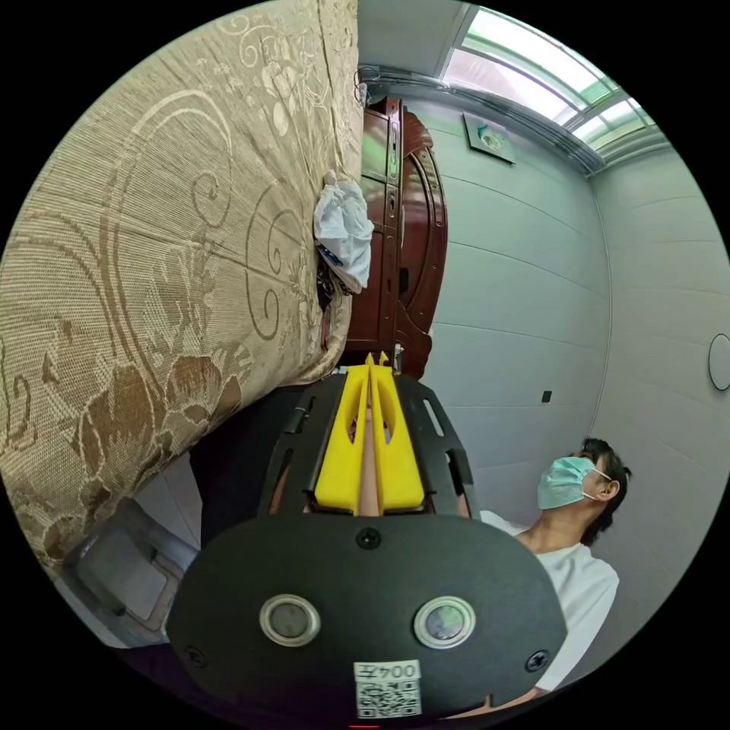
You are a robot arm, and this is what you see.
Estimate the distance between the camera and the surface at (511,458). A rough figure will do. Use a full sentence. -> The distance from the camera to the surface at (511,458) is 2.1 meters.
Kindly provide the distance between the surface at (504,296) and the surface at (401,261). A rough figure will do. Use a full sentence. -> The distance from the surface at (504,296) to the surface at (401,261) is 1.1 meters.
Along the viewing direction, how far away is the surface at (401,261)? A rough figure will do. Use a full sentence. -> The distance between the lens and the surface at (401,261) is 1.5 meters.
